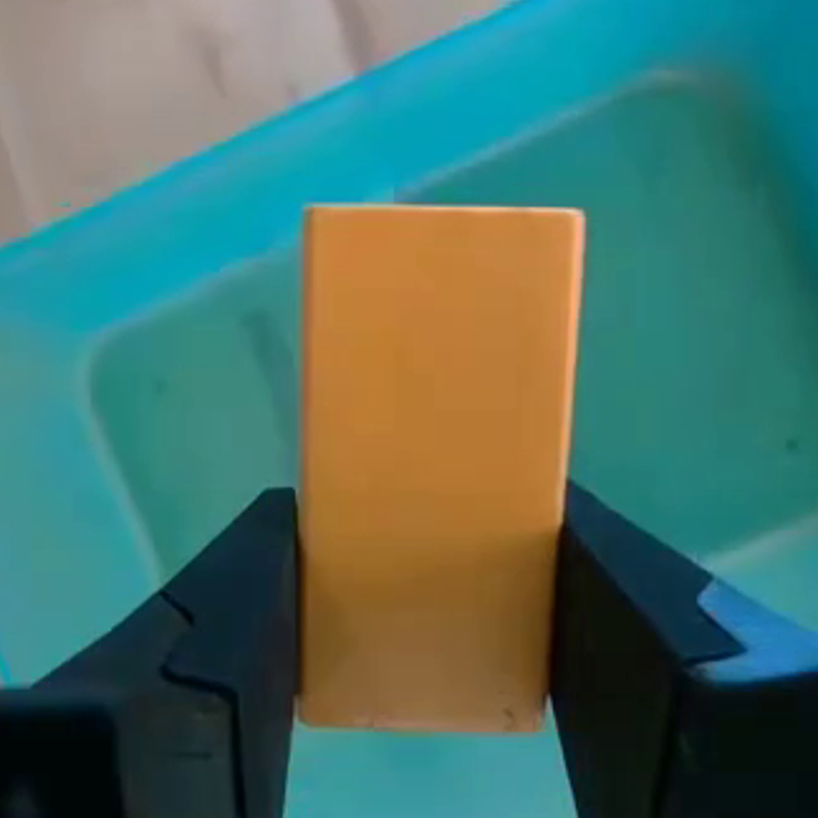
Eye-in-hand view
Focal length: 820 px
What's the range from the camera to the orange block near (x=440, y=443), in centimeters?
9 centimeters.
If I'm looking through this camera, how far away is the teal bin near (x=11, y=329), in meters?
0.20 meters.
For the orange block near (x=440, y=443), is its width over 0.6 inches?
Yes.
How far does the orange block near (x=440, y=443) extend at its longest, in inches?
2 inches.
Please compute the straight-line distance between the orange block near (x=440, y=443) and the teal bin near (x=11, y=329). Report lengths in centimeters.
14 centimeters.
